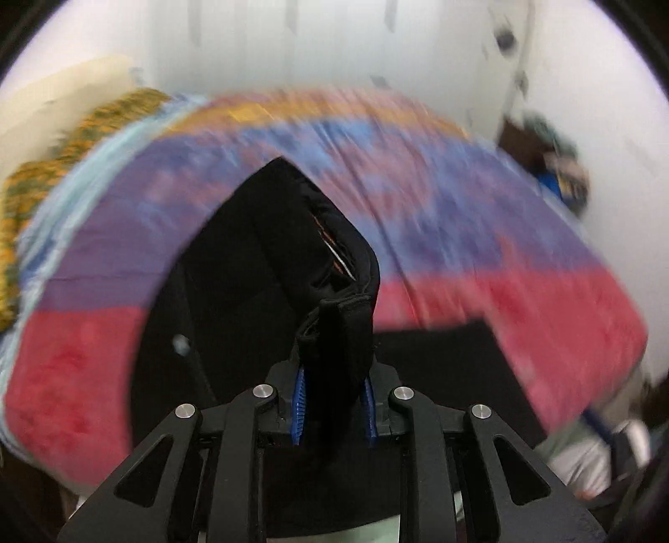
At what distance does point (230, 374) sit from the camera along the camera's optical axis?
0.203 meters

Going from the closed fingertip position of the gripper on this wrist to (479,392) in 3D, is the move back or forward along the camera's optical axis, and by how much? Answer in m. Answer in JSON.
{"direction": "forward", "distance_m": 0.080}

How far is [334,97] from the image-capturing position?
102.8 centimetres

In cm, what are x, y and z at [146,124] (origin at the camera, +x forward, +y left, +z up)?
(70.3, 75.3, 62.0)

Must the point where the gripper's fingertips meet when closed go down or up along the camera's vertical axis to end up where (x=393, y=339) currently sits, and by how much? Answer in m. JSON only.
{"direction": "down", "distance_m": 0.029}

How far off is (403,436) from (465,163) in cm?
73.7

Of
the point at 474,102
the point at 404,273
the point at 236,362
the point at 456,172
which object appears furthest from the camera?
the point at 474,102

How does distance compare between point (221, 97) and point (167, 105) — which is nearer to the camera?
point (167, 105)

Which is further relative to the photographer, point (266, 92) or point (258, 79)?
point (258, 79)

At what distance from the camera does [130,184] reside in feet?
1.489

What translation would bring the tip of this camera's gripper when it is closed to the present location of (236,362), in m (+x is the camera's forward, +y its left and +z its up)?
(0.078, 0.084, -0.041)

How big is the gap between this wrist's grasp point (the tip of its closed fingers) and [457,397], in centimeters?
16.7

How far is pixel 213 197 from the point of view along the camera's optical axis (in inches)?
16.77

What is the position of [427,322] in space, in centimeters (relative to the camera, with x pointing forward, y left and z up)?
(28.3, -11.1, -5.3)

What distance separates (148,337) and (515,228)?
2.098 ft

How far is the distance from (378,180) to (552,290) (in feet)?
1.291

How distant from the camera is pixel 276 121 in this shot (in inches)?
29.33

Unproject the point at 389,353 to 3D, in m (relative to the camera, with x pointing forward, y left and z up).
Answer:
(0.242, -0.056, -0.075)

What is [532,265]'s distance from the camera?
0.360 meters

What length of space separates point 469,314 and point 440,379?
0.107 metres

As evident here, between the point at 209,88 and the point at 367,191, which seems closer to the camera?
the point at 367,191

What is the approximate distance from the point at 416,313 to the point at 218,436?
0.268m

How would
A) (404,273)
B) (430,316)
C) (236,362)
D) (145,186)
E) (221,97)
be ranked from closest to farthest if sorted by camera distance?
(236,362) → (430,316) → (404,273) → (145,186) → (221,97)

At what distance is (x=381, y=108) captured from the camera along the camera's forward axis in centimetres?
94.0

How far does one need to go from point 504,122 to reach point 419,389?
2.183 meters

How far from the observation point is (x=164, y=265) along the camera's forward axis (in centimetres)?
31.8

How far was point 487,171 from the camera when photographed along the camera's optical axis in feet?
1.944
